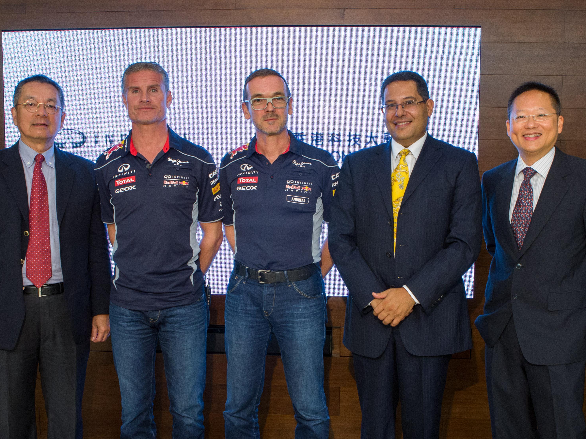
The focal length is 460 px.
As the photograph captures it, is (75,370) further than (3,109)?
No

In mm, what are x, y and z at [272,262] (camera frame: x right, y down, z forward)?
(-92, 195, 2084)

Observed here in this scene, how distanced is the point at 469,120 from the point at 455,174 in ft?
2.87

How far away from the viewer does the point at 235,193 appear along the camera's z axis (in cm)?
217

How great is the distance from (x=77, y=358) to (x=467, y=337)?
1738 millimetres

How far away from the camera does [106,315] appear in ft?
7.31

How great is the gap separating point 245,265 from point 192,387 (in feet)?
2.00

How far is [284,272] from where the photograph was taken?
81.6 inches

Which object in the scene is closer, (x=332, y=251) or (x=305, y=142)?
(x=332, y=251)

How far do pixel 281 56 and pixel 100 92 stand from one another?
1098 mm

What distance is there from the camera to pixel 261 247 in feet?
6.88

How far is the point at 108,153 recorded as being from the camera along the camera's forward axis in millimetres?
2232

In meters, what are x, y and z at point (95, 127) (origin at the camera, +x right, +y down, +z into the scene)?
(-1.17, -0.54, 2.73)

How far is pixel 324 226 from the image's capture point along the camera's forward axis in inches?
106

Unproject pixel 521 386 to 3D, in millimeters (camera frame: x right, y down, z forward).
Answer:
(984, 720, 2007)

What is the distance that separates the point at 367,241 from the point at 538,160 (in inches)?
32.7

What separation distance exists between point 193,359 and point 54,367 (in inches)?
24.6

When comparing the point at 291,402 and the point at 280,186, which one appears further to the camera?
the point at 291,402

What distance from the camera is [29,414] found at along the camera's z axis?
2111mm

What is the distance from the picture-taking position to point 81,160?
7.43ft

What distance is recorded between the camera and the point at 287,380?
84.2 inches
